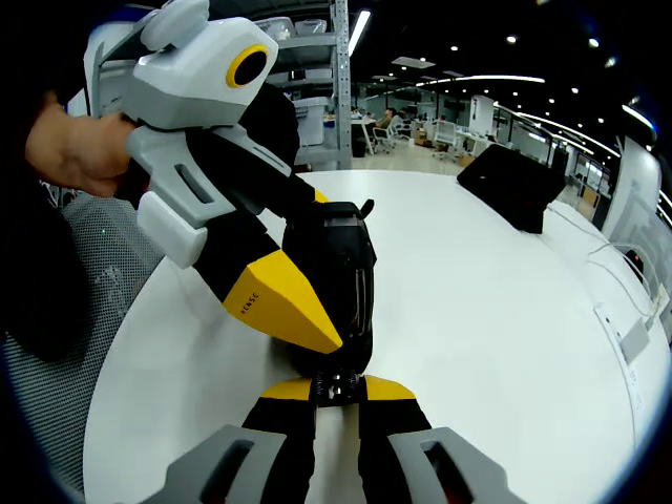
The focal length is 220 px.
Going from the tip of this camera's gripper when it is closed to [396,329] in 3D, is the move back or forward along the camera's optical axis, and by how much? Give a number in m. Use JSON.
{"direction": "forward", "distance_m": 0.034}

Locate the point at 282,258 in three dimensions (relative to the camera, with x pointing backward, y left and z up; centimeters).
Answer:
(-8.5, 2.2, 0.3)

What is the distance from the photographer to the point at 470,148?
11.195 ft

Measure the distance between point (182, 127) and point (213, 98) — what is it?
0.021 meters

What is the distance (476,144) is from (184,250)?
4.825m

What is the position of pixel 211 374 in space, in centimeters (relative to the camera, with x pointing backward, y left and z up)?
(-12.8, 9.2, -7.7)

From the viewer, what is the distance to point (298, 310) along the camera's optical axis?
0.261 ft

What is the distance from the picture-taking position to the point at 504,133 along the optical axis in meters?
3.413

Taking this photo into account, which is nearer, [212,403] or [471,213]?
[212,403]

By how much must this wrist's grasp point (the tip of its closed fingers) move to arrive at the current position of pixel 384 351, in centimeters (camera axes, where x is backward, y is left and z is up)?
(-2.0, -2.8, 0.3)

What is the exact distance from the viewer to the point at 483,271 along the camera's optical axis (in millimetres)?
207

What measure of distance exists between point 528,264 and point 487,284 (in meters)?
0.103

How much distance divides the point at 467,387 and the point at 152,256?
1.256ft

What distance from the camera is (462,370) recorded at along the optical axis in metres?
0.128

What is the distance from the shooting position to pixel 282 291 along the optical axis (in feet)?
0.252

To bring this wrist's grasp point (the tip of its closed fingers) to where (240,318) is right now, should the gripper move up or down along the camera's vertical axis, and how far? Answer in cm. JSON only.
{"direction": "up", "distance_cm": 4.1}

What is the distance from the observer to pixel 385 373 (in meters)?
0.133

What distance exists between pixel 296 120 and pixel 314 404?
39.15 inches

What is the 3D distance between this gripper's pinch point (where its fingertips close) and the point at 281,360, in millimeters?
47

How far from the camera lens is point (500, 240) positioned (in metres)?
0.254

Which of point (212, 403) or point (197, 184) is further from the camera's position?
point (212, 403)

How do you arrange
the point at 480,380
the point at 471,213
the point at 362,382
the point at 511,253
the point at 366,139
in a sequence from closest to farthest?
the point at 362,382 → the point at 480,380 → the point at 511,253 → the point at 471,213 → the point at 366,139

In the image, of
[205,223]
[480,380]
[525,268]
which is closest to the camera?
[205,223]

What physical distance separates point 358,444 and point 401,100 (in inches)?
245.44

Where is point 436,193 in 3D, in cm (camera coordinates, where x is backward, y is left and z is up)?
(-37.3, -18.2, 13.9)

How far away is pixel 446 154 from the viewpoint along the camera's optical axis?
12.066 feet

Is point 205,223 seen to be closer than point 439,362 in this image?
Yes
